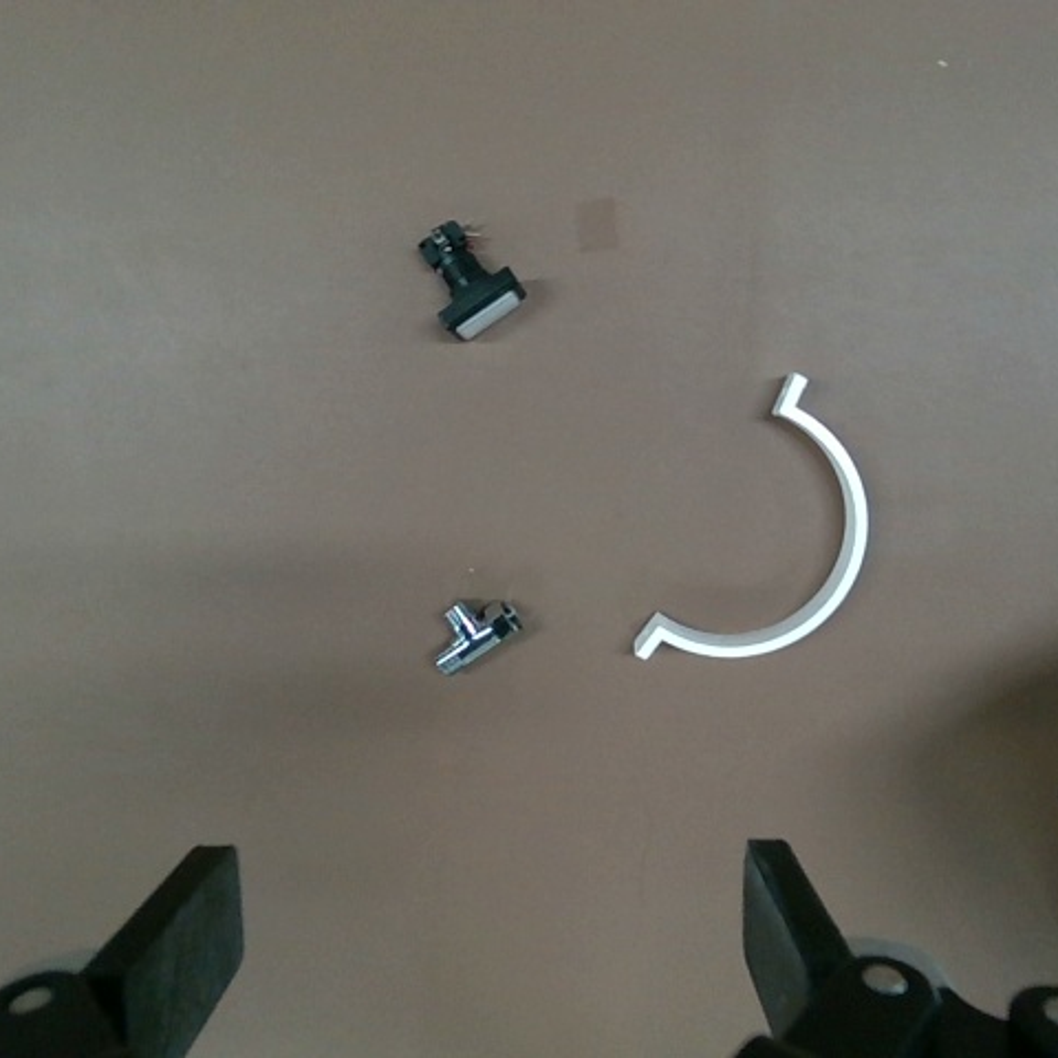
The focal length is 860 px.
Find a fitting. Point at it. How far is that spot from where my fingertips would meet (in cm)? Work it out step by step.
Where the fingertips would meet: at (497, 861), depth ≈ 16.4 cm
Fitting: at (477, 635), depth ≈ 53.2 cm
Ahead = object depth - fingertip depth = 53.2 - 16.4 = 36.8 cm
Right of the fingertips ≈ -3.6 cm
Down from the fingertips ≈ -0.2 cm
Total distance = √(ahead² + right² + down²) = √(36.8² + (-3.6)² + (-0.2)²) = 37.0 cm
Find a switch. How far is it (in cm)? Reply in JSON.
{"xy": [472, 292], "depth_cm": 48.9}
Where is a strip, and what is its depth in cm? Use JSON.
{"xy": [854, 527], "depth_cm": 50.9}
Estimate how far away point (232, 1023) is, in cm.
60.3
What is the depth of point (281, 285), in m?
0.524
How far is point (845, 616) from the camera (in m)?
0.532
